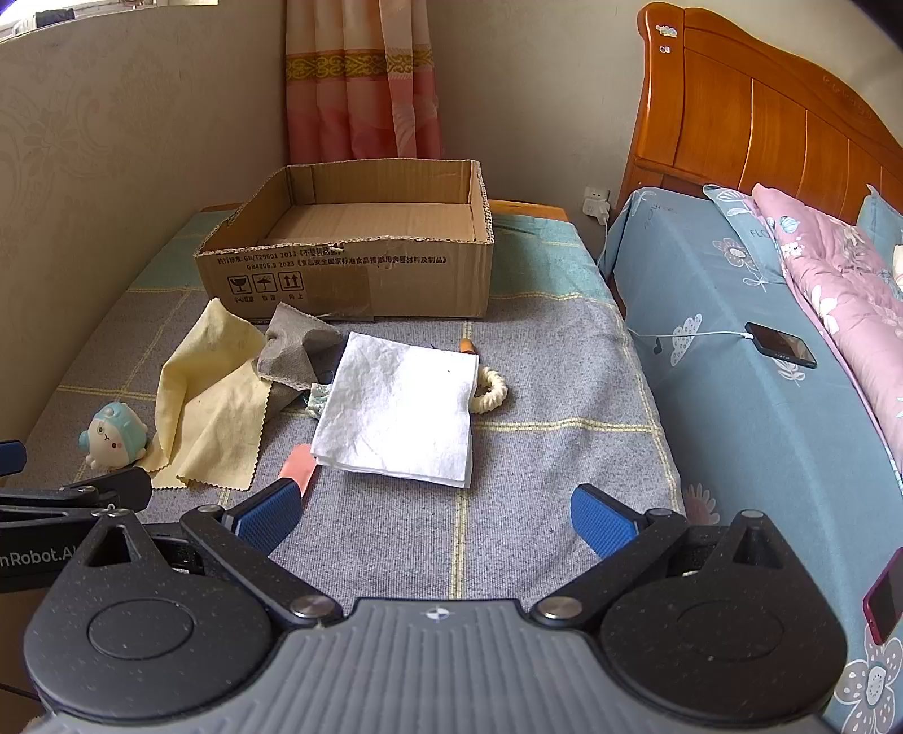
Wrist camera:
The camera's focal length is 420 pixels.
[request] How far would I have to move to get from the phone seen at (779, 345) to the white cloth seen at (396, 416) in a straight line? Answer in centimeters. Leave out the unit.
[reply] 68.2
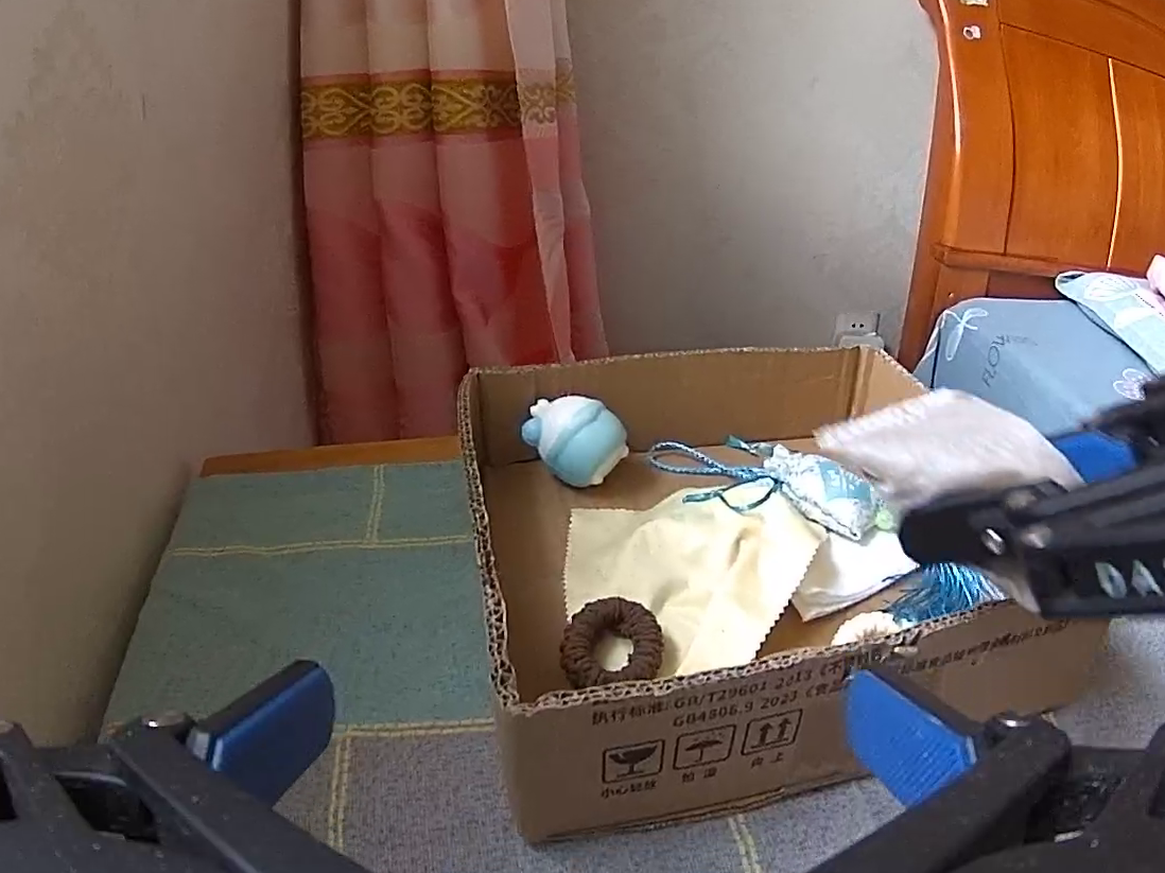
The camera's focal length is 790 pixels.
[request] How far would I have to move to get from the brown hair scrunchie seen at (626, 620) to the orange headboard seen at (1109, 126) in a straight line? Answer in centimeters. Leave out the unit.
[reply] 133.3
